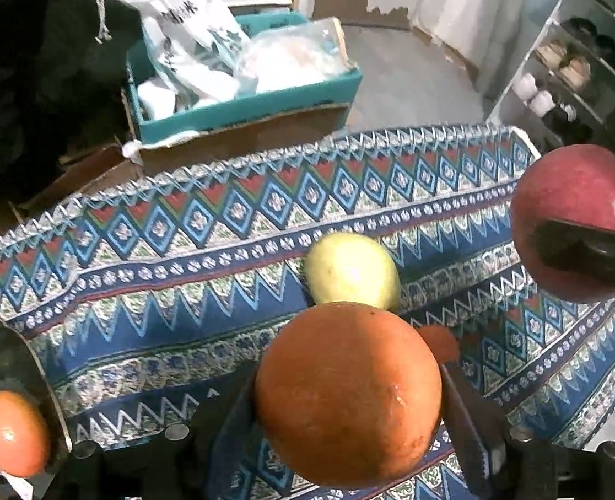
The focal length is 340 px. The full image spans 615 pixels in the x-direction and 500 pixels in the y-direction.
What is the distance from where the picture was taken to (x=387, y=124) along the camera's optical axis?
1.017 meters

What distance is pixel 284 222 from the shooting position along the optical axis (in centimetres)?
30.9

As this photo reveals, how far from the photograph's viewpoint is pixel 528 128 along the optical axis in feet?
3.218

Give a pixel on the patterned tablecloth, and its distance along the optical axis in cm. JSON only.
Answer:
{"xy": [157, 292], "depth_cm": 24.9}

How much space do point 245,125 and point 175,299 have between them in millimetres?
295

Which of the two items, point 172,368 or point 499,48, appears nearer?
point 172,368

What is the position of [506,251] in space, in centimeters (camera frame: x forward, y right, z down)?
(34.0, 22.7, -0.2)

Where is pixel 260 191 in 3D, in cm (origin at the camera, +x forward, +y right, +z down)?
(30.9, -4.4, -5.5)

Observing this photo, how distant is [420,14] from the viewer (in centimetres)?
144.8

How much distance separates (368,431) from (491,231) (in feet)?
1.133

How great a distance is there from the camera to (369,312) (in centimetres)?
10.0

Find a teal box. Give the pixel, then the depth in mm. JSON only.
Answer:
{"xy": [245, 99], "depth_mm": 422}

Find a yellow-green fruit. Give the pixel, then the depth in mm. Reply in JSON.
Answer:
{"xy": [352, 270], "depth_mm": 234}

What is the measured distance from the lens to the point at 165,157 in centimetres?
43.8

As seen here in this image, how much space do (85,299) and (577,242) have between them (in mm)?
299

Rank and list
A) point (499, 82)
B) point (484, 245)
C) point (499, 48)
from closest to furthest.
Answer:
point (484, 245), point (499, 48), point (499, 82)

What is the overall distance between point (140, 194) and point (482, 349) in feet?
1.141

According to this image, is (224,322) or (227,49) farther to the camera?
(227,49)

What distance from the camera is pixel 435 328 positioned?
0.244 m

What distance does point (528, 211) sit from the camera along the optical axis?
109mm
